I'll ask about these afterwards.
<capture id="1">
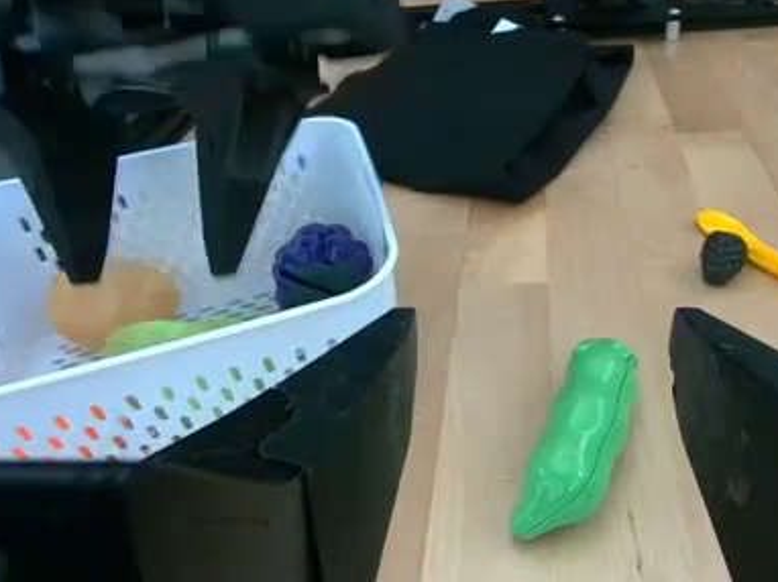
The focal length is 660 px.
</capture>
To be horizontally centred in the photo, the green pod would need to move left.
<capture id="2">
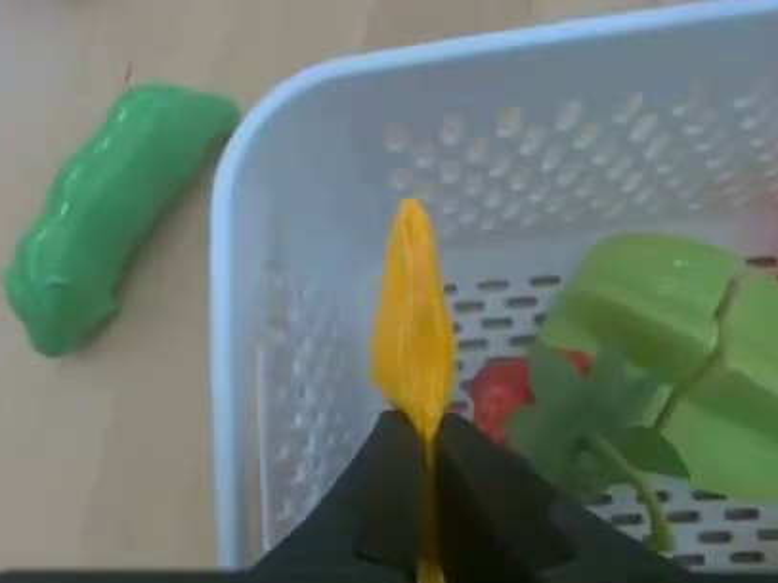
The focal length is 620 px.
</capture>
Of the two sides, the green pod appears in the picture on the left.
